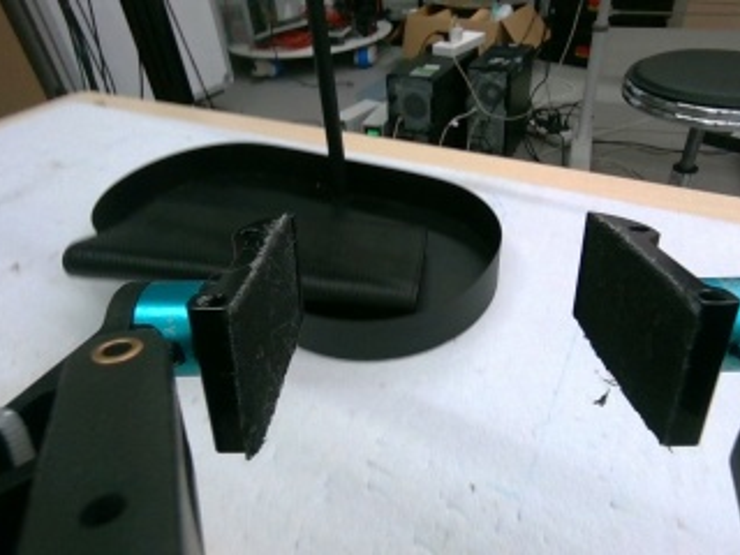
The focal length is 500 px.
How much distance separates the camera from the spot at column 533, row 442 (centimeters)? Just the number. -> 21.8
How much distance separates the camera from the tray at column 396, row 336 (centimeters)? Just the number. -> 25.2
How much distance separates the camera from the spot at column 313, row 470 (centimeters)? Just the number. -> 22.0
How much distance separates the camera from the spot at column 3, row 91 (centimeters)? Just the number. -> 172.5
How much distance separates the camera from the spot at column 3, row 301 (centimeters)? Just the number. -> 33.8
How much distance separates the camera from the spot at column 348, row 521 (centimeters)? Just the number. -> 20.1
